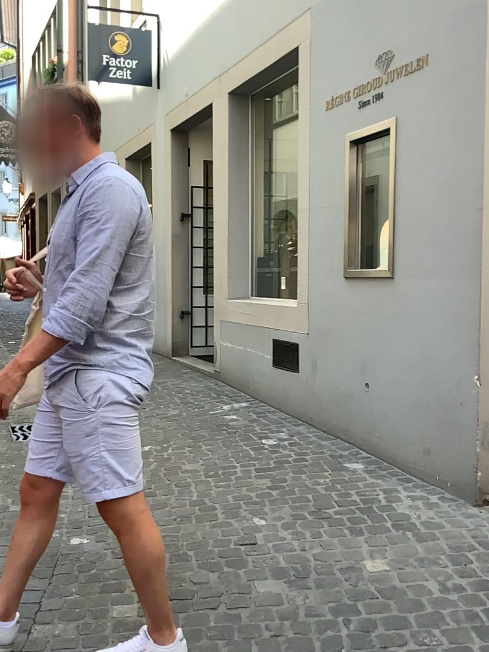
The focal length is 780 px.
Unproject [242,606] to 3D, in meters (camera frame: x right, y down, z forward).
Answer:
(-0.01, 0.95, 2.65)

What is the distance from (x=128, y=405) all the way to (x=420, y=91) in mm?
2488

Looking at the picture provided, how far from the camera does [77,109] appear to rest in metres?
2.15

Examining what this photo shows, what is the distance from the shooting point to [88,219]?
2041 mm

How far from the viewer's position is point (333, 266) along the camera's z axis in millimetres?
4744

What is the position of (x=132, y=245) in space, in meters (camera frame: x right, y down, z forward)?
(-0.31, -0.22, 2.13)

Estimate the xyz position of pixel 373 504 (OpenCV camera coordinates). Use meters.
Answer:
(0.59, 0.82, 3.57)

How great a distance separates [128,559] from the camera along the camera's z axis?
2.22 m

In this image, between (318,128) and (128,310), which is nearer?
(128,310)

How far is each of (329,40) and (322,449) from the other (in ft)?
8.11

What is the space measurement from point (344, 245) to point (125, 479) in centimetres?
285

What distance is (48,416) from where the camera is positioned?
2338 mm

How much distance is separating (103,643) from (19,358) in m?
1.01

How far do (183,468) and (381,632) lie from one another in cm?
197

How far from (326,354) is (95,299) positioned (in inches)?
117

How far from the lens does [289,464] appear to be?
426 centimetres

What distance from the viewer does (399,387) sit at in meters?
4.12

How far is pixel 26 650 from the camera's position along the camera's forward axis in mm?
2394

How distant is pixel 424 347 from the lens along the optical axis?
153 inches
